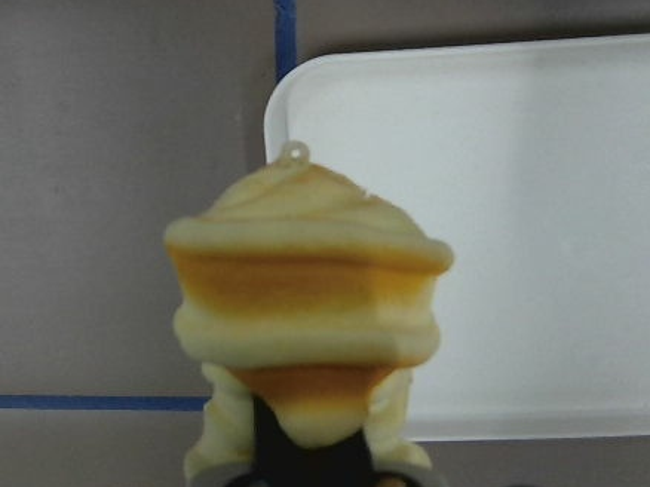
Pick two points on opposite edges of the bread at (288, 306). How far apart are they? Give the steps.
Physical span ≈ 5.0 cm
Edges: (175, 313), (431, 298)
Apparent span = sqrt((431 - 175)^2 + (313 - 298)^2) = 256 px
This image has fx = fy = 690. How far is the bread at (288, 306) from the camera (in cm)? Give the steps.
Depth = focal length * physical span / apparent span = 690 * 5.0 / 256 = 13.5 cm
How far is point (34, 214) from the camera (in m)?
0.365
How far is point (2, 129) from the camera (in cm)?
34.9
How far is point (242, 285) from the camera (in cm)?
12.9
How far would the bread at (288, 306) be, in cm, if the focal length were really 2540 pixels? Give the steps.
Depth = focal length * physical span / apparent span = 2540 * 5.0 / 256 = 49.6 cm
